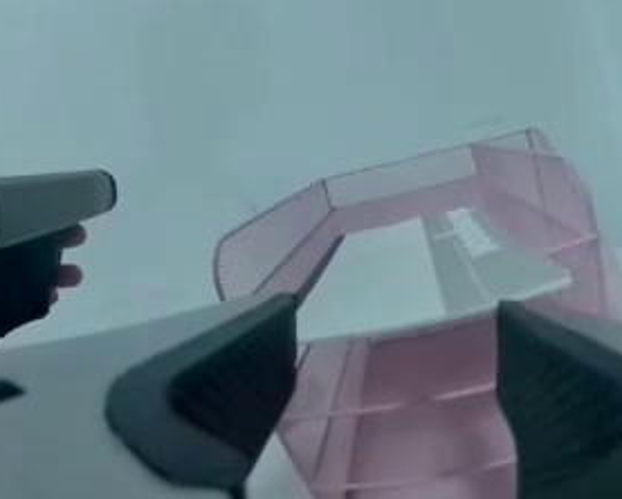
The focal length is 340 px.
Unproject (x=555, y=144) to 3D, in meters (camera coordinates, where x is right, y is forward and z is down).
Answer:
(0.478, 0.530, -0.183)

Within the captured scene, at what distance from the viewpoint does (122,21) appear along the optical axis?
0.531 meters

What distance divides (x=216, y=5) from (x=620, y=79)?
2.746 feet

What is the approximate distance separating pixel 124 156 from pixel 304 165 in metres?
0.328

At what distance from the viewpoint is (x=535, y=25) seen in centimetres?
46.7

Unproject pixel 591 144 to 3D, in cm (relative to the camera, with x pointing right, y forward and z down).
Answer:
(57.7, 52.3, -18.5)

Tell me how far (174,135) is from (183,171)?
2.52 inches

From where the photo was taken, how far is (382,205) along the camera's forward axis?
1.514ft

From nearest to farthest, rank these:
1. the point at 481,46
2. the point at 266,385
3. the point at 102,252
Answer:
the point at 266,385 < the point at 481,46 < the point at 102,252

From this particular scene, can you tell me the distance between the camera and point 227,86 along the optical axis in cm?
55.1

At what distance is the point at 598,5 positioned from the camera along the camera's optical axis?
0.410 metres

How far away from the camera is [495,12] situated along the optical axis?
469 mm

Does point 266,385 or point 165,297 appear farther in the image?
point 165,297

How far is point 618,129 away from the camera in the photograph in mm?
501

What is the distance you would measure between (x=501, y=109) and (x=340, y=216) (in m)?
0.375

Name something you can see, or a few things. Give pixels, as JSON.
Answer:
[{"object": "organizer", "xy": [373, 452]}]

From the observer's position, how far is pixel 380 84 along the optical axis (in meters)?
0.529
